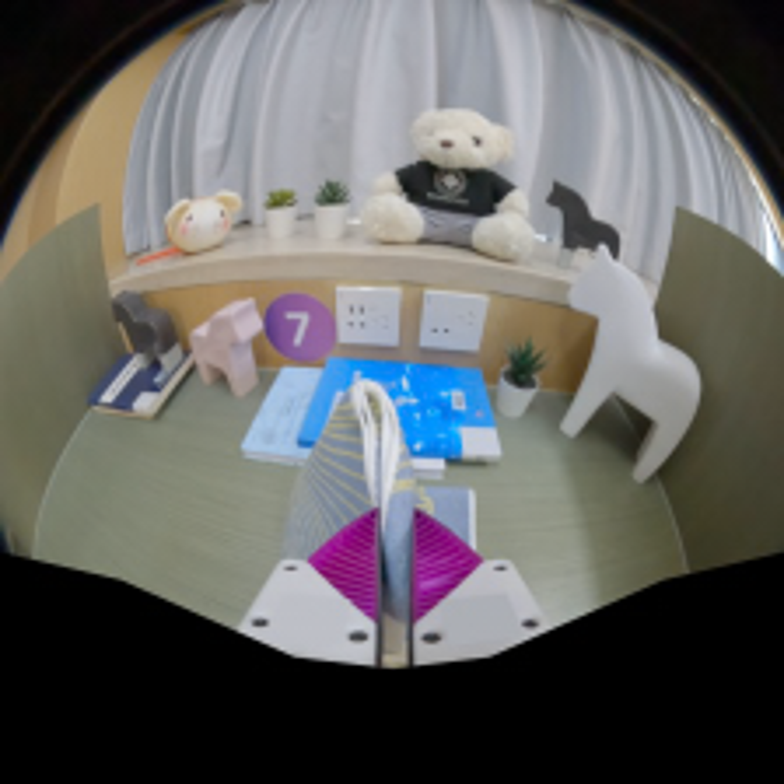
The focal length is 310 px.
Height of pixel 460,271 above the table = 182 millimeters.
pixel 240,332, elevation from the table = 121 millimeters.
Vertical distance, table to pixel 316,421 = 28 millimeters.
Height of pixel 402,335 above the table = 78 millimeters.
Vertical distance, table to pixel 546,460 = 0 millimeters.
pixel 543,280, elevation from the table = 188 millimeters.
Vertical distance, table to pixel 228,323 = 134 millimeters.
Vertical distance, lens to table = 292 millimeters.
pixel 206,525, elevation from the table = 0 millimeters.
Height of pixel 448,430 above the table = 27 millimeters.
